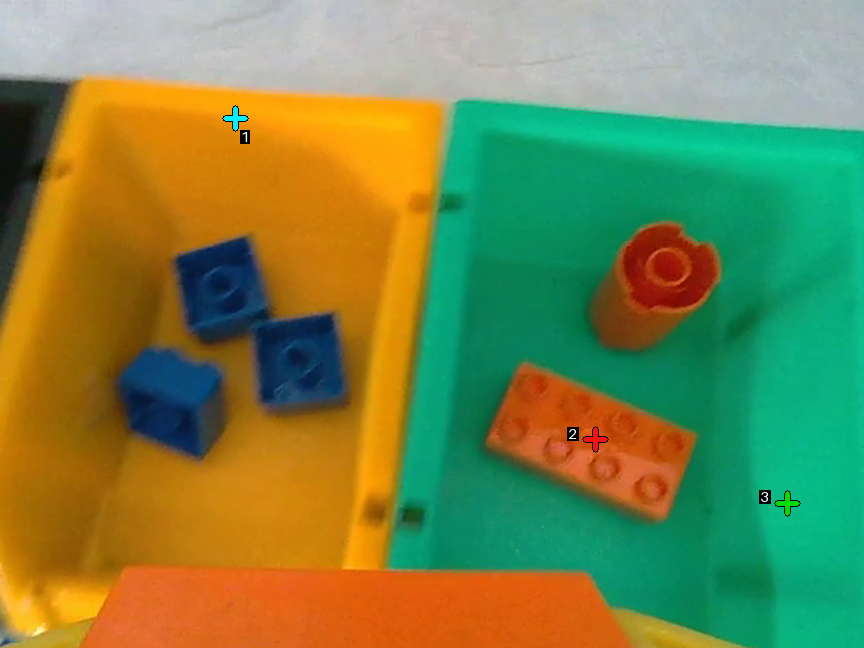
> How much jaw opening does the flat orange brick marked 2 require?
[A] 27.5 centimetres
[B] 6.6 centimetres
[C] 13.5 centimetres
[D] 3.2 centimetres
[D]
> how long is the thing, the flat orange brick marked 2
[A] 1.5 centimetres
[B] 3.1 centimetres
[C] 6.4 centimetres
[C]
